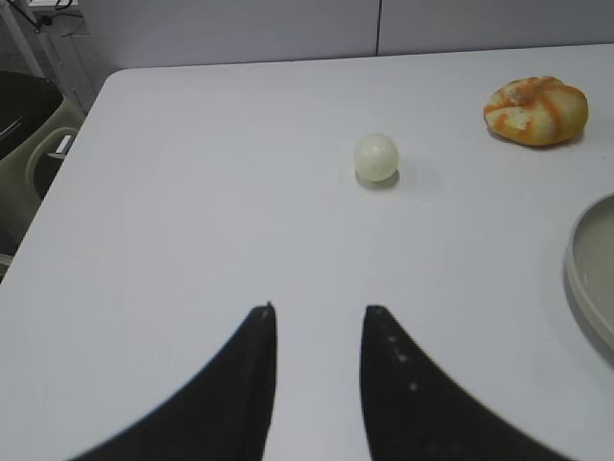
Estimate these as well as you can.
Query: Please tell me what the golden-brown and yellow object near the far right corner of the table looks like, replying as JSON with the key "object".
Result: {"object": "bread roll"}
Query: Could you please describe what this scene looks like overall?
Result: A white tabletop fills most of the view, with a few items resting towards its far and right sides and plenty of empty surface on the left. Two dark gripper fingers reach in from the bottom edge. Beyond the table there is a grey background, with some darker things at the upper left.
Query: Determine the distance from the bread roll at pixel (x=534, y=109) to the surface at (x=382, y=198).
Result: 18.2 cm
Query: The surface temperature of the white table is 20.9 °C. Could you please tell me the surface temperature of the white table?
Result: The surface temperature of the white table is 20.9 °C.
Query: How far away from the viewer does the bread roll at pixel (x=534, y=109) sit?
Result: 48.3 cm
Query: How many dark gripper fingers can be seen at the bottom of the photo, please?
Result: Two fingers
